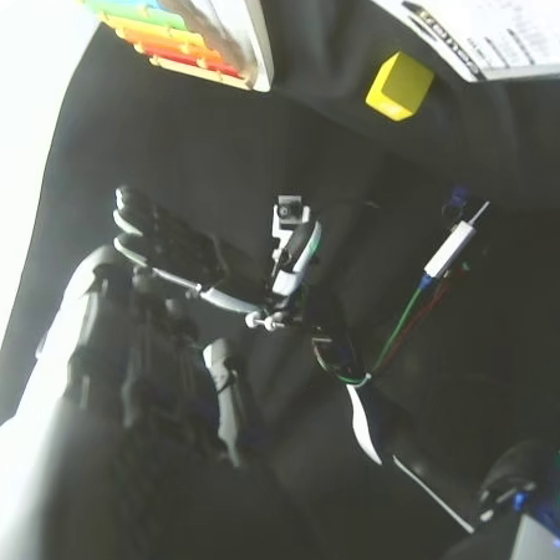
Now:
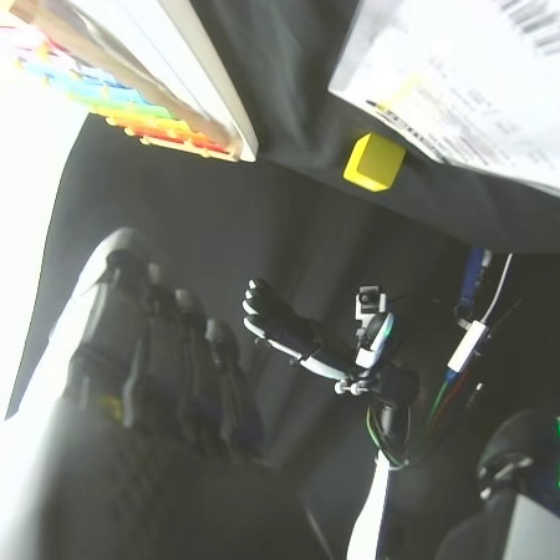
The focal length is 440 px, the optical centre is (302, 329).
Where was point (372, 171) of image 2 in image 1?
[398, 92]
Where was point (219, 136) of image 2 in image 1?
[234, 59]
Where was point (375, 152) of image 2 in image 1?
[403, 71]
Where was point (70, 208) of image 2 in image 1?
[73, 131]
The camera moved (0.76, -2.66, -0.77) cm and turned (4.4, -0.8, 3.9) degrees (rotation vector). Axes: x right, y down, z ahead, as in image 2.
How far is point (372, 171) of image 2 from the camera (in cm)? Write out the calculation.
Same point in image 1: (398, 92)
Lens distortion: too large to triangulate
Estimated depth: about 27.9 cm
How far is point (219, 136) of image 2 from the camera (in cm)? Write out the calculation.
Same point in image 1: (234, 59)
Lens distortion: too large to triangulate
Estimated depth: about 39.0 cm
